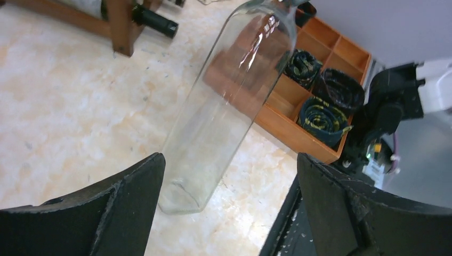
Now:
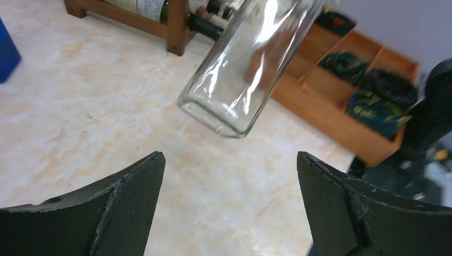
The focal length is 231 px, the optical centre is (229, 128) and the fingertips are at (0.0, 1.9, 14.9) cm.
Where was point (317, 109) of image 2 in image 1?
[271, 117]
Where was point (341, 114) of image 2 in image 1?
[292, 124]
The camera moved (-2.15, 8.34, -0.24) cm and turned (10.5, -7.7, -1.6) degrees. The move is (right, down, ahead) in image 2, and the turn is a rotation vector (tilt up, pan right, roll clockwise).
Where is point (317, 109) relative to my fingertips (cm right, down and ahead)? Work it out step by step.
In image 1: (271, 117)
Lens distortion: small
With the camera's turn undone = (271, 117) rotated by (-10.5, 7.7, 1.6) degrees = (304, 162)
Disparity in y = 162 - 109 = 53 px
Pixels from centre = 162 - 128 = 34 px
Depth = (focal length · move down - pixels from centre · move ahead) / disparity = (231 · 8.34 - 34 · (-0.24)) / 53 = (1926.54 - (-8.16)) / 53 = 1934.7 / 53 = 36.5 cm
Right of the camera = (x - centre x) · depth / focal length = (317 - 229) · 36.5 / 231 = 13.9 cm
Down from the camera = (y - centre y) · depth / focal length = (109 - 128) · 36.5 / 231 = -3.0 cm
From the fingertips = (right, down, depth) - fingertips = (13.9, -3.0, 36.5) - (0.0, 1.9, 14.9) = (13.9, -4.9, 21.6) cm
If I closed now, would that point be between the fingertips? no
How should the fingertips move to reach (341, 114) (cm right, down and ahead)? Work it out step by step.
In image 1: (292, 124)
Lens distortion: small
With the camera's turn undone = (292, 124) rotated by (-10.5, 7.7, 1.6) degrees = (328, 170)
Disparity in y = 170 - 114 = 56 px
Pixels from centre = 170 - 128 = 42 px
Depth = (focal length · move down - pixels from centre · move ahead) / disparity = (231 · 8.34 - 42 · (-0.24)) / 56 = (1926.54 - (-10.08)) / 56 = 1936.62 / 56 = 34.6 cm
Right of the camera = (x - centre x) · depth / focal length = (341 - 229) · 34.6 / 231 = 16.8 cm
Down from the camera = (y - centre y) · depth / focal length = (114 - 128) · 34.6 / 231 = -2.1 cm
From the fingertips = (right, down, depth) - fingertips = (16.8, -2.1, 34.6) - (0.0, 1.9, 14.9) = (16.8, -4.0, 19.7) cm
If I closed now, would that point be between the fingertips? no
